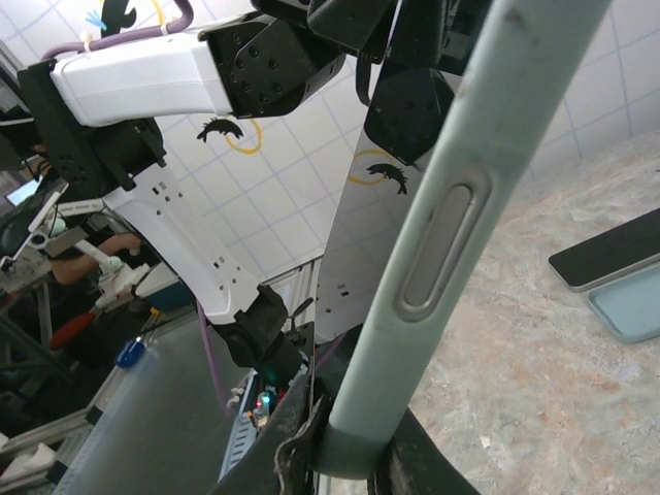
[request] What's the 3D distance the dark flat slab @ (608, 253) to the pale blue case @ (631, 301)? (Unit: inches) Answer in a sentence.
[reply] Measured point to point, the dark flat slab @ (608, 253) and the pale blue case @ (631, 301) are 2.9 inches apart.
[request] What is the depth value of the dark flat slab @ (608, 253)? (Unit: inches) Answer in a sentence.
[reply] The z-distance from the camera to the dark flat slab @ (608, 253) is 18.0 inches.
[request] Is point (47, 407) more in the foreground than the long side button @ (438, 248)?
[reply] no
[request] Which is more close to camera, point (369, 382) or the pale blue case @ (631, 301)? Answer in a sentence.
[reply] Weighing point (369, 382) against the pale blue case @ (631, 301) for camera distance, the nearer is point (369, 382).
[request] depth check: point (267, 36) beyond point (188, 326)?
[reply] no
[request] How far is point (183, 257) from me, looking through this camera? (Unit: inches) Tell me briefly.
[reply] Point (183, 257) lies at roughly 17.6 inches from the camera.
